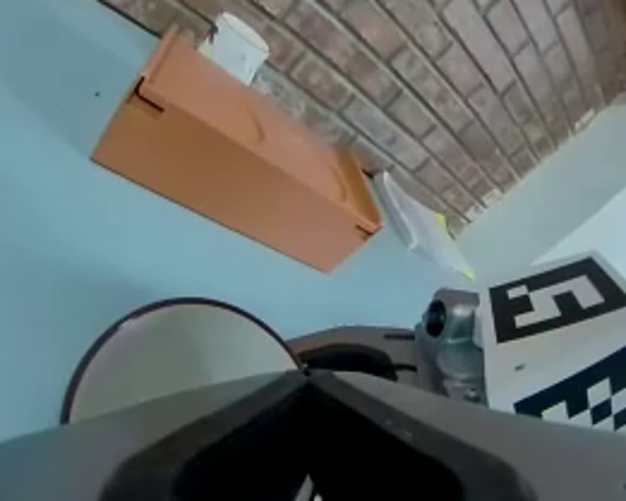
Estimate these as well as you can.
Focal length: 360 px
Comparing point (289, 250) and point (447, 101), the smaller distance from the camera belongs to point (289, 250).
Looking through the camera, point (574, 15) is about 0.51m away.
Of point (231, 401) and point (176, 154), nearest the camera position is point (231, 401).
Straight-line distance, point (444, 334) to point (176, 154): 0.20m.
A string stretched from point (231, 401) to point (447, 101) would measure 0.65m.
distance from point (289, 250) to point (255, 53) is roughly 0.23m
